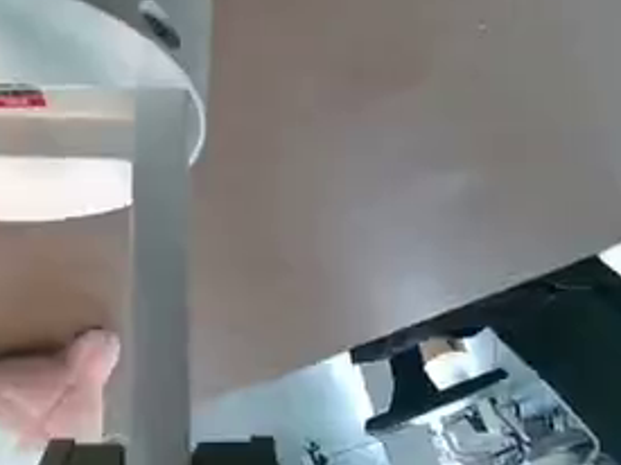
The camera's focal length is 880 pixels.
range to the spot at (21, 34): 15.8 cm.
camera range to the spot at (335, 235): 45.4 cm.
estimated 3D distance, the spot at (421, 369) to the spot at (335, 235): 97.8 cm.
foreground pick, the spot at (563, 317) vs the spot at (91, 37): The spot at (91, 37).
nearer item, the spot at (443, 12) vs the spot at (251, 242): The spot at (443, 12).
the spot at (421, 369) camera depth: 139.6 cm.
